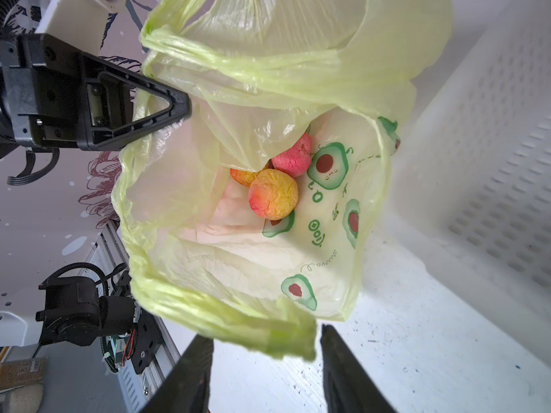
> whats closer to the camera the yellow-orange peach at (273, 194) or the spot at (504, 75)
Reply in plain English.
That's the spot at (504, 75).
> Report the depth value at the spot at (53, 13). Measure in cm. Reply in plain English.
Estimated at 15.4 centimetres.
> Which is farther from the spot the photo was taken from, the spot at (161, 330) or the spot at (103, 88)? Reply in plain English.
The spot at (161, 330) is farther.
> the depth at the spot at (68, 193)? Measure in cm. Reply in plain English.
55.5 centimetres or so.
> What's farther from the viewpoint: the spot at (465, 168) or the spot at (479, 81)? Reply in plain English.
The spot at (465, 168) is deeper.
> Between the yellow-orange peach at (273, 194) and the spot at (161, 330), how far is it? Measure in cm. Reply in plain English.
Close to 31.0 centimetres.
